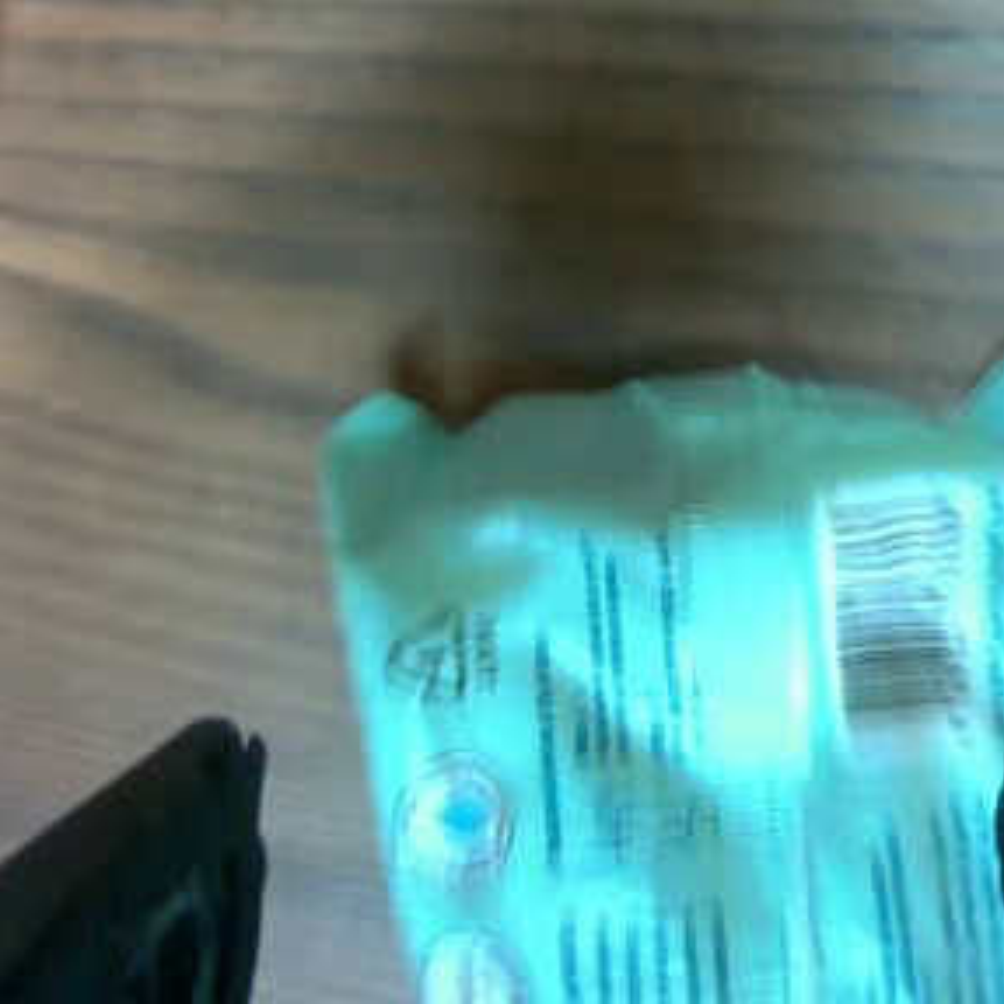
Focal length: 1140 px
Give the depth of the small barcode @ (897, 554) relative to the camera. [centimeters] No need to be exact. Somewhere near 12 centimeters.
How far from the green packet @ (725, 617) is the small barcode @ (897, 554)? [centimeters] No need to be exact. That's roughly 2 centimeters.
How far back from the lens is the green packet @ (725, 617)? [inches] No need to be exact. Estimated at 4 inches.
